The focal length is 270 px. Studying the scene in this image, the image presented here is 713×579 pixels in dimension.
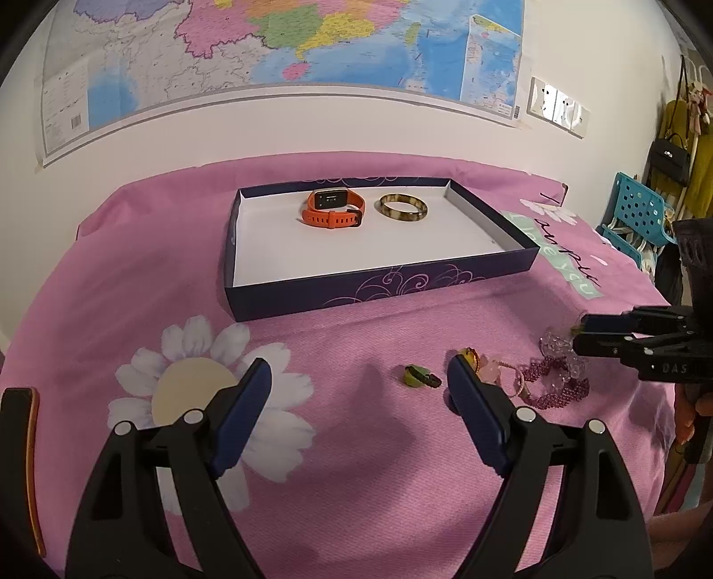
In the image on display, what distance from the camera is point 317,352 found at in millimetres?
172

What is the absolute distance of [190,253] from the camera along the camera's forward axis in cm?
24.0

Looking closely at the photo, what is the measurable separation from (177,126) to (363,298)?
0.380 metres

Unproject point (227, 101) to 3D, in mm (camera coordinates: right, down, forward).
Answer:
(-190, -268, 295)

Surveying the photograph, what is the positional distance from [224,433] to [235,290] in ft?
0.376

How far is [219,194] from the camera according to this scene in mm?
353

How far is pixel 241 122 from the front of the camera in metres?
0.324

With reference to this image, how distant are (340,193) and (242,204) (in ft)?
0.392

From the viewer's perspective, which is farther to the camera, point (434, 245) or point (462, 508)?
point (434, 245)

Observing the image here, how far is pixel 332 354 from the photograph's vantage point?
6.77 inches

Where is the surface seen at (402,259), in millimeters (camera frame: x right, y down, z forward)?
(41, -27, 257)

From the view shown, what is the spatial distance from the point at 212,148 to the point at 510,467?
0.464m

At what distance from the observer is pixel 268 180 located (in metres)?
0.372

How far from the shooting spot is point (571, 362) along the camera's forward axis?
170 millimetres

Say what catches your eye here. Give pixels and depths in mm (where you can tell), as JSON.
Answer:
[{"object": "flowered pink cloth", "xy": [357, 446], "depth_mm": 127}, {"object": "wall map", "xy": [285, 49]}]

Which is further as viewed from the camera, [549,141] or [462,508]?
[549,141]

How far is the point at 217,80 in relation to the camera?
0.877 ft

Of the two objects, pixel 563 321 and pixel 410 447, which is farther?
pixel 563 321
